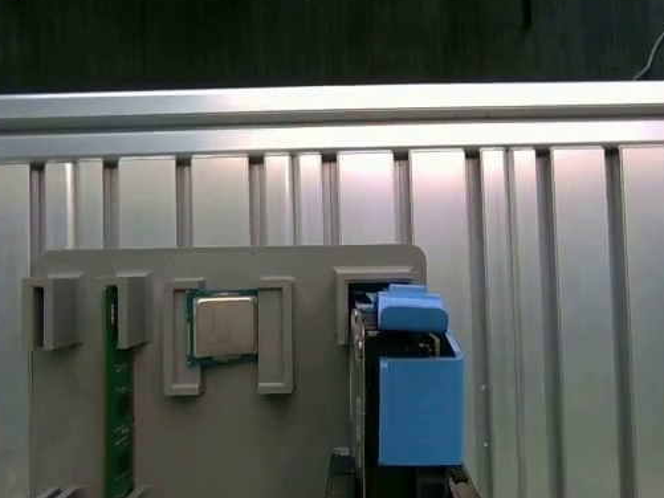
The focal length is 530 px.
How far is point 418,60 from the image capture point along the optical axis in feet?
3.566

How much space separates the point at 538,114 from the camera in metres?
0.287

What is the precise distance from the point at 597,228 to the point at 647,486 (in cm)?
14.5

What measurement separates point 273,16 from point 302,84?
0.156 metres

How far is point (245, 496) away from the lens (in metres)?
0.272

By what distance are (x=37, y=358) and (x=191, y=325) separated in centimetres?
8.5

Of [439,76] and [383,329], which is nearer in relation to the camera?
[383,329]

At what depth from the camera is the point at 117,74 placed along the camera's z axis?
110.4 cm

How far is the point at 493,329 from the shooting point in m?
0.280

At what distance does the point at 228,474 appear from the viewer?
0.894 ft

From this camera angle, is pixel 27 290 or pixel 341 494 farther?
pixel 27 290

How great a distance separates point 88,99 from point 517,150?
234 millimetres

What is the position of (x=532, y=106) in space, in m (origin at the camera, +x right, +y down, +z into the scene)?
(0.111, -0.079, 0.282)

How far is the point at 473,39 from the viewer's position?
3.567 feet

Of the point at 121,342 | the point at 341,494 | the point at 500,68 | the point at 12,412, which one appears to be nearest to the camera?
the point at 341,494

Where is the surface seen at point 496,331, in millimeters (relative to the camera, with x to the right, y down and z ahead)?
(90, 45, 279)

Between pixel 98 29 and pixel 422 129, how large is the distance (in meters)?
1.056

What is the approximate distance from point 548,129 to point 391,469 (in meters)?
0.223

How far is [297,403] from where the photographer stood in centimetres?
27.3

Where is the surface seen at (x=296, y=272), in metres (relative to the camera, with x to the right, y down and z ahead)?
(-0.018, 0.012, 0.275)

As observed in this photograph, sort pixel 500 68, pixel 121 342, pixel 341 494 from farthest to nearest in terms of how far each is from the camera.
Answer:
pixel 500 68 → pixel 121 342 → pixel 341 494

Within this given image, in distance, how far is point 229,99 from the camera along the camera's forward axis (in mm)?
287

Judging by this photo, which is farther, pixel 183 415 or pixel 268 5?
pixel 268 5
